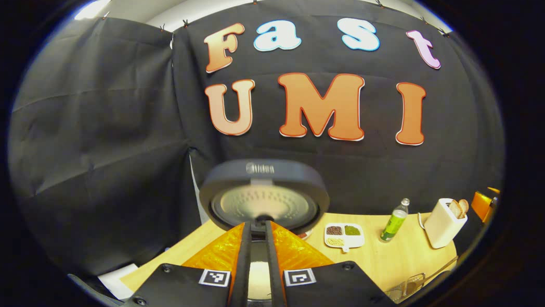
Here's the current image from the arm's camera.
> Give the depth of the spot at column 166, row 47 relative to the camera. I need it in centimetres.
about 75.1cm
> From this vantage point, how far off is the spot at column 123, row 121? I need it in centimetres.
about 53.6cm
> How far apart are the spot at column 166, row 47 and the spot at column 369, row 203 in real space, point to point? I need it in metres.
about 1.606m
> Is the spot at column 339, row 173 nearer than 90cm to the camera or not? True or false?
true
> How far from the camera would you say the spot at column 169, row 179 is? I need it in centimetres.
about 83.3cm
